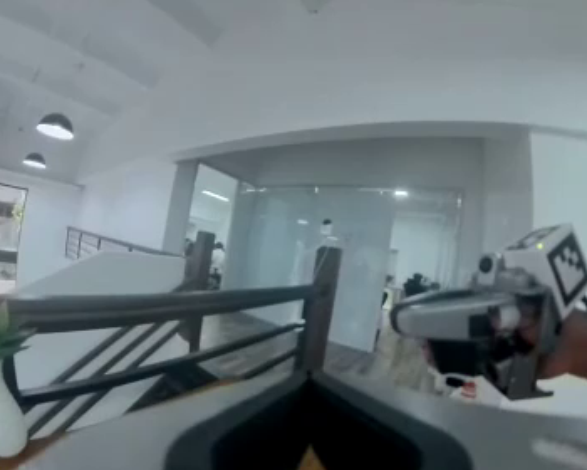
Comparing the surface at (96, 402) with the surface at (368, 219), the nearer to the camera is the surface at (96, 402).
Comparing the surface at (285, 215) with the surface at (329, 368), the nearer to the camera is the surface at (329, 368).
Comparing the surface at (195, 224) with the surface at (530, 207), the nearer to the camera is the surface at (530, 207).
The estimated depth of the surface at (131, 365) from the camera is 1.95 metres.
